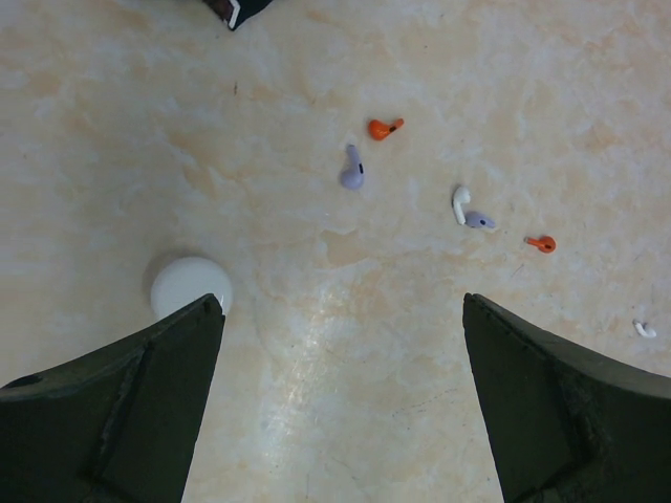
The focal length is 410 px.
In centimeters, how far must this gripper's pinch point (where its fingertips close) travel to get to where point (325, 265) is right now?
16.0

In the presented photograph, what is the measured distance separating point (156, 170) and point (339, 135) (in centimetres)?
13.0

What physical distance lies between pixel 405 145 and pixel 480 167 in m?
0.080

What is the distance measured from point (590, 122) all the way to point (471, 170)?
0.167 metres

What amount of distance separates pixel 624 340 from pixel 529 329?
1.512 ft

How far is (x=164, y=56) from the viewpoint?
254 millimetres

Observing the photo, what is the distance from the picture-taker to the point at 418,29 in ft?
1.073

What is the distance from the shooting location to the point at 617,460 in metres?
0.066

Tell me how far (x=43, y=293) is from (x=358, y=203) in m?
0.212

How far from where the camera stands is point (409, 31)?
0.324 metres

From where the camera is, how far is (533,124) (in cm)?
38.5

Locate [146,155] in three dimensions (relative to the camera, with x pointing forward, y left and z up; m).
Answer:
(0.254, 0.121, 0.060)

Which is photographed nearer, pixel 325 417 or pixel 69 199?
pixel 69 199

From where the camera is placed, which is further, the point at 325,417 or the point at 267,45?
the point at 325,417

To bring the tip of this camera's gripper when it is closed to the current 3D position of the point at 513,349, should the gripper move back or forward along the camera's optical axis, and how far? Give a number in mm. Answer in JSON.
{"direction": "back", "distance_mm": 45}

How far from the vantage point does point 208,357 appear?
5.25 inches

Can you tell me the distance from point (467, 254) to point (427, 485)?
211 millimetres

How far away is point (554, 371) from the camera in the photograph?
0.084m

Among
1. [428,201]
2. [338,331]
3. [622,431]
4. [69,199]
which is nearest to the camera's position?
[622,431]

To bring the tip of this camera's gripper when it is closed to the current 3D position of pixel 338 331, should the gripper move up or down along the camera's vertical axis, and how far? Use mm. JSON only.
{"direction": "down", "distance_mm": 42}

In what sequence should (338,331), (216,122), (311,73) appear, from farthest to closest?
(338,331), (311,73), (216,122)

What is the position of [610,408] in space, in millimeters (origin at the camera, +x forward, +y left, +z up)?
(67, -44, -26)

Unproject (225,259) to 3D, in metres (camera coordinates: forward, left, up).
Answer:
(0.278, 0.078, -0.005)

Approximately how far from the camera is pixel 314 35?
292 millimetres

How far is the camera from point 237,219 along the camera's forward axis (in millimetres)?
280

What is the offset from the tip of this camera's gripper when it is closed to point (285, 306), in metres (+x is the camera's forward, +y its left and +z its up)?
(0.149, 0.041, -0.020)

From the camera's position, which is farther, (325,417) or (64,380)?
(325,417)
